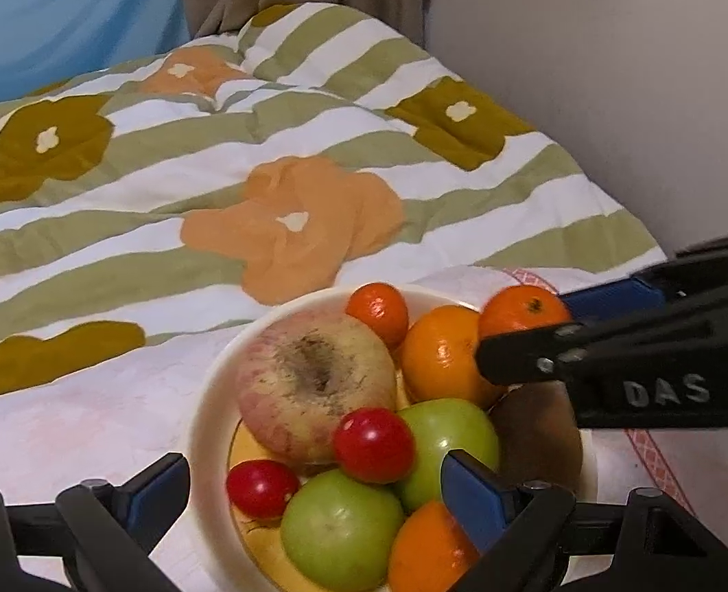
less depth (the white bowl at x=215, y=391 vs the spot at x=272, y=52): white bowl at x=215, y=391
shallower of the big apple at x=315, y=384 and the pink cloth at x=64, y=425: big apple
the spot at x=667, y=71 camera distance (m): 0.700
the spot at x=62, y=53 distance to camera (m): 1.062
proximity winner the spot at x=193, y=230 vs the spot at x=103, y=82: spot at x=193, y=230
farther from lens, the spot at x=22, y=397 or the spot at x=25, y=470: spot at x=22, y=397
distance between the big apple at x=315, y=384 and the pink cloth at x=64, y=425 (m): 0.160
